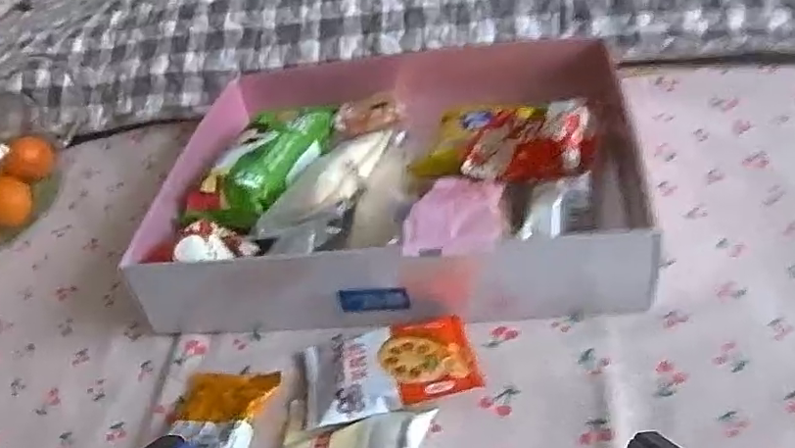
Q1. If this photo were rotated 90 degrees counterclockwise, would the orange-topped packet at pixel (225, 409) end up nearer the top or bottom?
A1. bottom

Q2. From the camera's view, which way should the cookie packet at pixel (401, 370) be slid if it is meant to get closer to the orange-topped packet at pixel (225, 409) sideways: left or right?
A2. left

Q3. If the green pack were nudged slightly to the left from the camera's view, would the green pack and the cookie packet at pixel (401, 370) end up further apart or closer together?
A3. further apart

